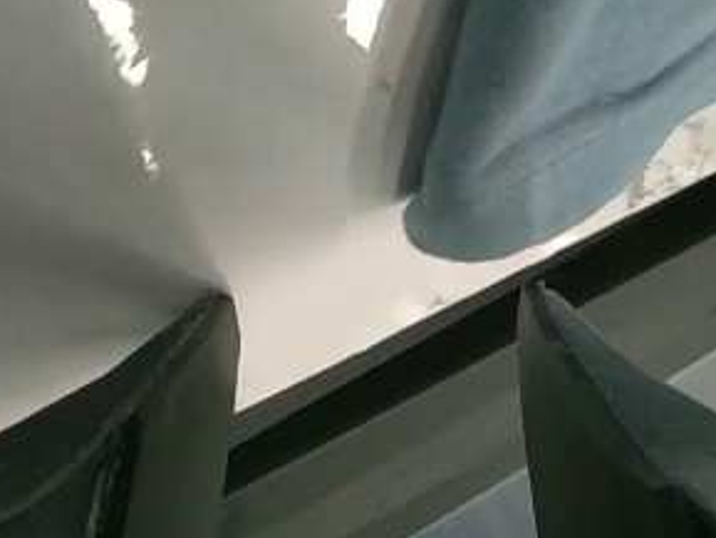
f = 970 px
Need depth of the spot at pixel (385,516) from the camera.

It's about 29.2 centimeters away.

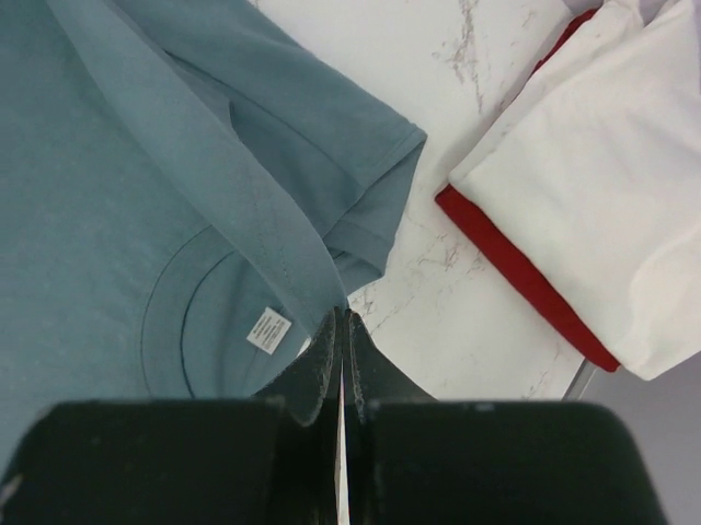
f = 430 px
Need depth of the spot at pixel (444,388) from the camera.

It's about 34.3 centimeters away.

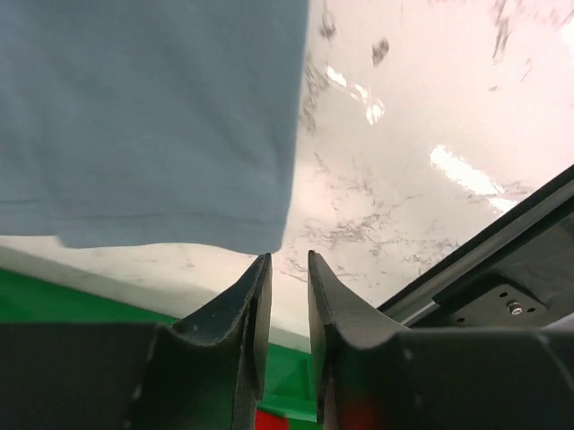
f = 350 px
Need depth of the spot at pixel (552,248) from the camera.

It's about 24.8 centimeters away.

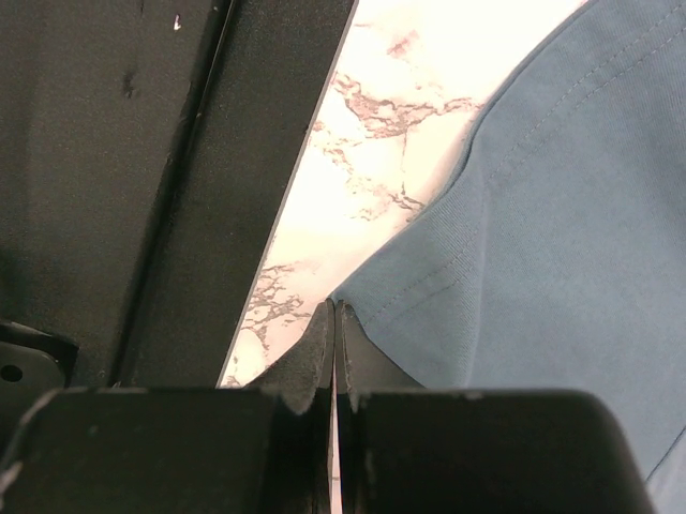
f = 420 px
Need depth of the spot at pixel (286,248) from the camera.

It's about 14.2 centimeters away.

